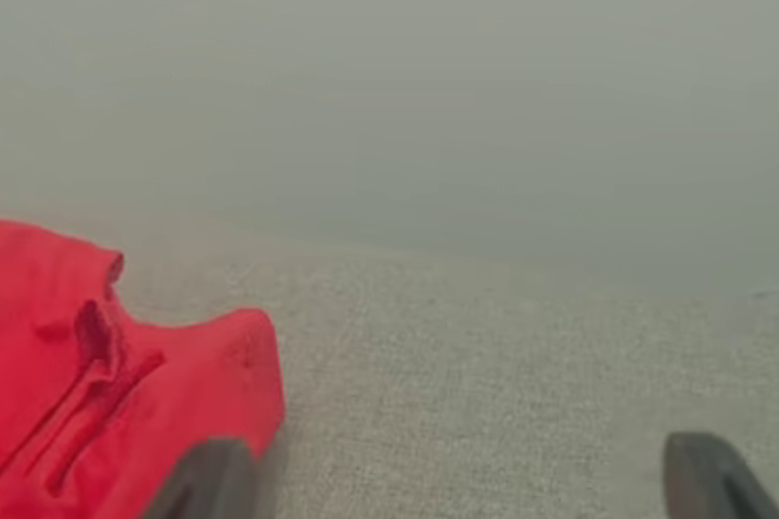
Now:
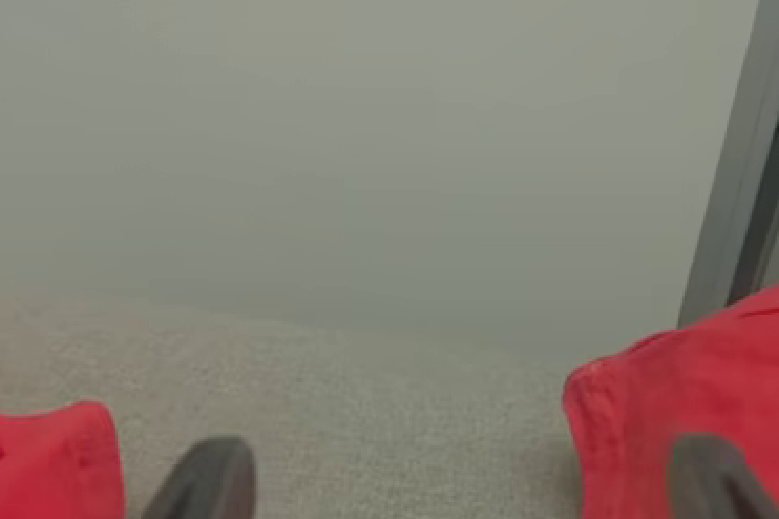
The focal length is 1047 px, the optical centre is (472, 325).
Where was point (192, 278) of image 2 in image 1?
[306, 215]
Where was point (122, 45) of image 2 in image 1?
out of view
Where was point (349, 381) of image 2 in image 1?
[482, 303]
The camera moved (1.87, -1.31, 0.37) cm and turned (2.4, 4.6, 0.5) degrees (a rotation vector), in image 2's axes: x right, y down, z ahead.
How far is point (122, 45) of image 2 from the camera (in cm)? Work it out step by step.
In image 1: out of view, so can't triangulate
Depth by eye ≈ 65.4 cm
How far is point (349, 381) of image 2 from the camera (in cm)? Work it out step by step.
In image 1: (482, 303)
Lens distortion: small
With the camera's turn undone = (482, 303) rotated by (-2.4, -4.6, -0.5) degrees = (398, 347)
Parallax in x = 398 − 349 = 49 px
Pixels from centre = 398 − 472 = -74 px
Depth = (focal length × move right − pixels from centre × move ahead) / parallax = (1047 × 1.87 − (-74) × 0.37) / 49 = (1957.89 − (-27.38)) / 49 = 1985.27 / 49 = 40.5 cm
